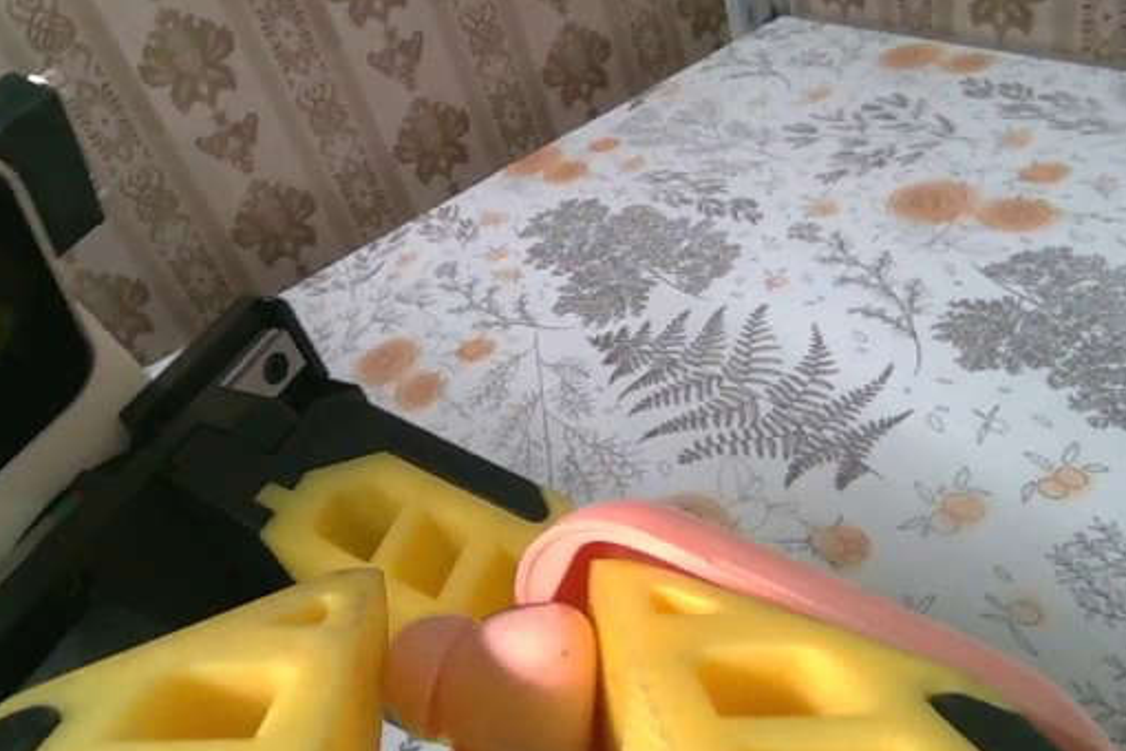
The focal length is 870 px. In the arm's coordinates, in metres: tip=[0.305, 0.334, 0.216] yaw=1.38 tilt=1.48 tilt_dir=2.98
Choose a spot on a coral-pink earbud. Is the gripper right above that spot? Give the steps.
Coral-pink earbud: at (513, 672)
Where the gripper would land: (489, 606)
Gap right in the picture: about 0.004 m
Gap up in the picture: about -0.011 m
Picture right, in the arm's axes = (cos(yaw), sin(yaw)) = (cos(1.38), sin(1.38)) = (0.190, 0.982)
Picture up, in the arm's axes = (-sin(yaw), cos(yaw)) = (-0.982, 0.190)
Move = gap right * picture right + gap up * picture up = 0.004 * (0.190, 0.982) + (-0.011) * (-0.982, 0.190) = (0.012, 0.002) m
New position = tip + move = (0.305, 0.334) + (0.012, 0.002) = (0.317, 0.336) m
Distance to move = sqrt(0.012^2 + 0.002^2) = 0.012 m
Lined up (within 0.02 m)? 0.012 < 0.02, so yes
